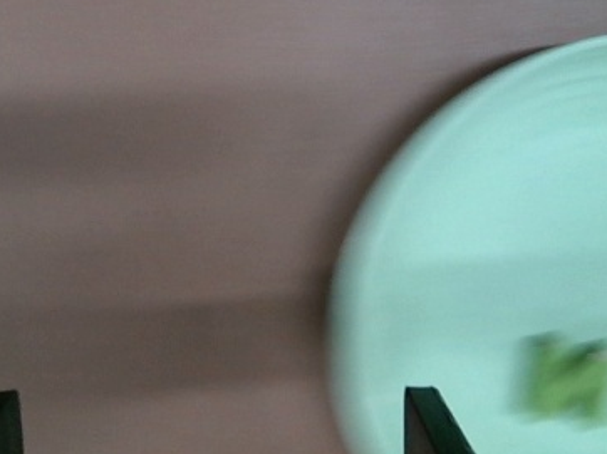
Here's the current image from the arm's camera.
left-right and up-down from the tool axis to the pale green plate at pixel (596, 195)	13.2 cm right, 4.1 cm up.
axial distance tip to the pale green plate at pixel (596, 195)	6.9 cm.
